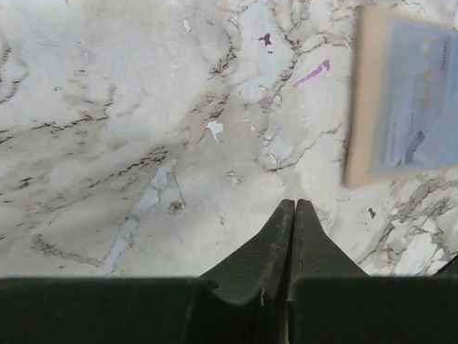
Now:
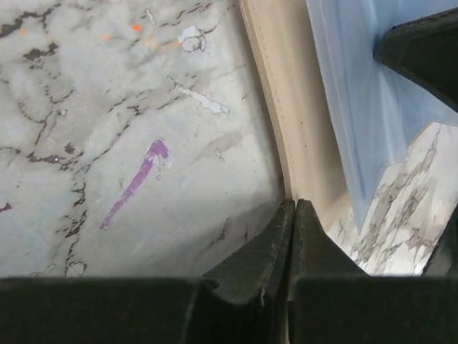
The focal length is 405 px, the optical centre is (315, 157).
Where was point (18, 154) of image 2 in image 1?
[283, 32]
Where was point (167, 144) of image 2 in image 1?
[330, 64]
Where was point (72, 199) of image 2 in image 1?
[290, 64]
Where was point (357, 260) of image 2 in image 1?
[392, 220]
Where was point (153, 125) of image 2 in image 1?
[329, 51]
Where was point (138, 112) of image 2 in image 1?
[325, 41]
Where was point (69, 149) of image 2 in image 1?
[297, 42]
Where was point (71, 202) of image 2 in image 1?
[289, 66]
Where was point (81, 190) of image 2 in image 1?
[294, 63]
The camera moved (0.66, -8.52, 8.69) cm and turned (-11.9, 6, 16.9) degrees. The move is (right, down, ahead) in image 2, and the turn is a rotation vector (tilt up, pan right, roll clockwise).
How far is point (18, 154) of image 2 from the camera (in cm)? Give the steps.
Same point in image 1: (283, 32)
Lens distortion: too large to triangulate
Depth ≈ 8.4 cm
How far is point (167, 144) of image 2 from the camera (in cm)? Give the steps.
Same point in image 1: (330, 64)
Lens distortion: small
With the camera's turn undone = (330, 64) rotated by (11.9, -6, -16.9) degrees = (245, -24)
Disparity in y = -24 − 144 = -168 px
Pixels from centre = -24 − 157 = -181 px
Depth = (focal length × move down − pixels from centre × move ahead) ÷ disparity = (405 × (-8.52) − (-181) × 8.69) ÷ (-168) = (-3450.6 − (-1572.89)) ÷ (-168) = -1877.71 ÷ (-168) = 11.2 cm
